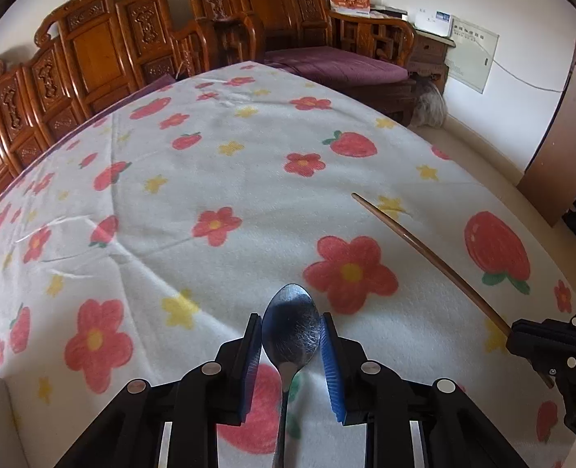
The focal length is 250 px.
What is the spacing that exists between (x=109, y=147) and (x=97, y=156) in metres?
0.02

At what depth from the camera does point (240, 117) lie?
0.925 feet

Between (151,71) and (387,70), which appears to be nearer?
(387,70)

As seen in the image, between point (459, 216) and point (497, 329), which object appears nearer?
point (497, 329)

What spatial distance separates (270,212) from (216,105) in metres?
0.23

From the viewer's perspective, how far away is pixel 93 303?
0.457ft

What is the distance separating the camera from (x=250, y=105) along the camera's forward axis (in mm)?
303

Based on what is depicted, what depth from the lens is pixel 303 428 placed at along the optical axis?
96 mm

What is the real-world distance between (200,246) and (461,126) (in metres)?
1.68

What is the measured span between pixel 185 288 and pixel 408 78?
42.01 inches

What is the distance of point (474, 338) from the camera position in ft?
0.38

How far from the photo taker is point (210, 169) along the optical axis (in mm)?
218

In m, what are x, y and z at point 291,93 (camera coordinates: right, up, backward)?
(0.005, 0.206, -0.326)

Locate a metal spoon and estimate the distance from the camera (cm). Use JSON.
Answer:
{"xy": [290, 335], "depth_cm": 11.2}

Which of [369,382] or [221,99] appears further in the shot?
[221,99]

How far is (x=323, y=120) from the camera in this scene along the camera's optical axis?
0.875 feet

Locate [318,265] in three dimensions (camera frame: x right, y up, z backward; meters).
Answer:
(0.019, -0.019, -0.154)

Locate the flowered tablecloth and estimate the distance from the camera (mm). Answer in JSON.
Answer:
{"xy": [209, 176], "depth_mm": 212}

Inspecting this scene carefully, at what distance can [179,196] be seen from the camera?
19.8cm
